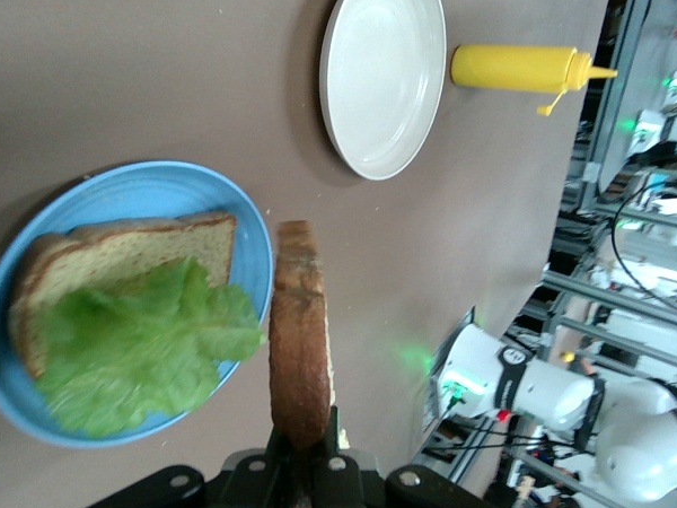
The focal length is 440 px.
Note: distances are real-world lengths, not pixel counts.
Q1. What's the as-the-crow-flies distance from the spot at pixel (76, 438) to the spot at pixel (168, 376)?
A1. About 67 mm apart.

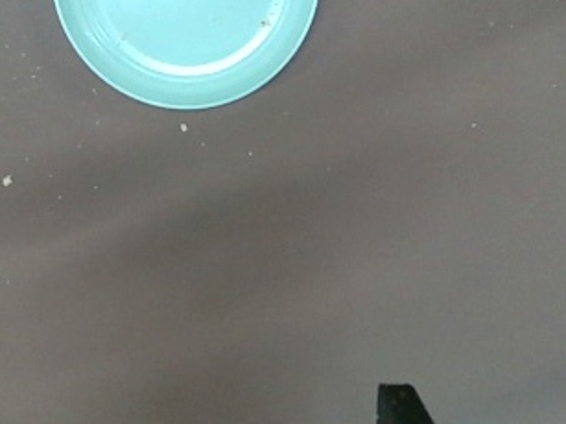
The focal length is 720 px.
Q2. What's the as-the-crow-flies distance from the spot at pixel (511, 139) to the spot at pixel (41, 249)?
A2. About 399 mm apart.

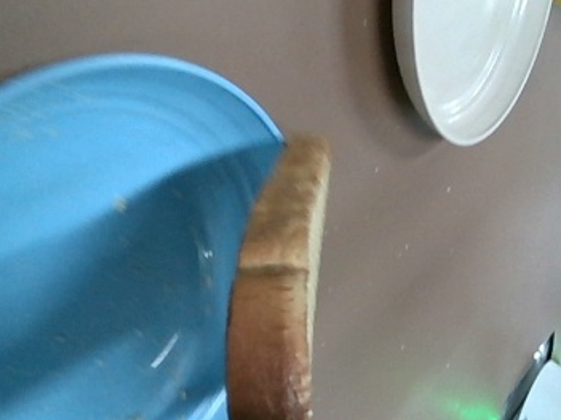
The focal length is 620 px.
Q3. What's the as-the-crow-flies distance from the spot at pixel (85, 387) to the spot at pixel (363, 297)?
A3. About 208 mm apart.

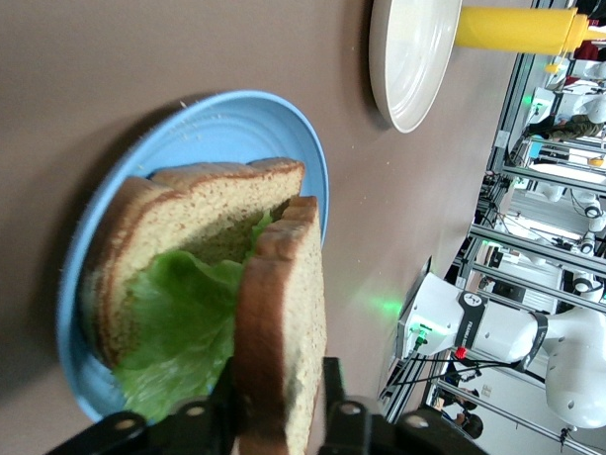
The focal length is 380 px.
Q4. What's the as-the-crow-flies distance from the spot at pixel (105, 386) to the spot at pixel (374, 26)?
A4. About 311 mm apart.

